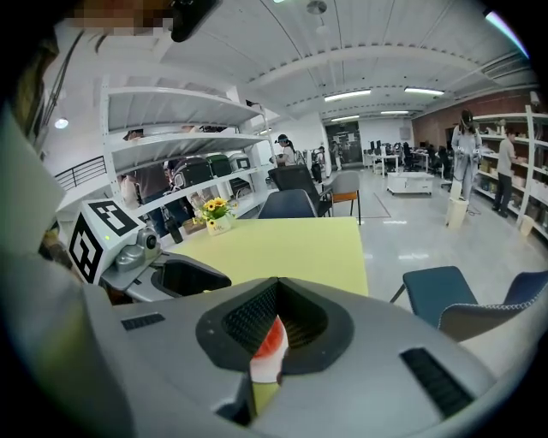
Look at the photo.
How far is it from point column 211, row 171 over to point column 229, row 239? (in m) 0.88m.
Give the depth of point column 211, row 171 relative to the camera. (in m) 1.12m.
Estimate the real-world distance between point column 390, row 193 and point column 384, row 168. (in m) 2.50m.
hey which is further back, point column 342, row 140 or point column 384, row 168 Point column 342, row 140.
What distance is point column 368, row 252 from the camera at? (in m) 1.26m.
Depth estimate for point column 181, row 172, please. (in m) 0.91m.
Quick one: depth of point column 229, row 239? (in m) 0.56m.
